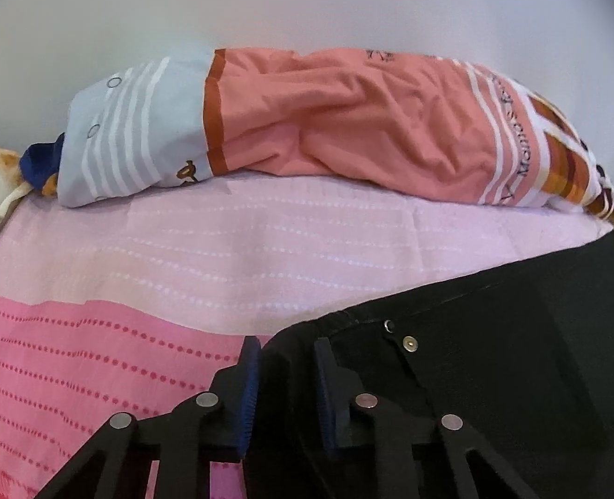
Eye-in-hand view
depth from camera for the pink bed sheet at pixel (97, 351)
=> 11.6 centimeters
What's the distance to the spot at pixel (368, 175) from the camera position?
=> 25.3 centimeters
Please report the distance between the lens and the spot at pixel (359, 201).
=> 24.2 centimeters
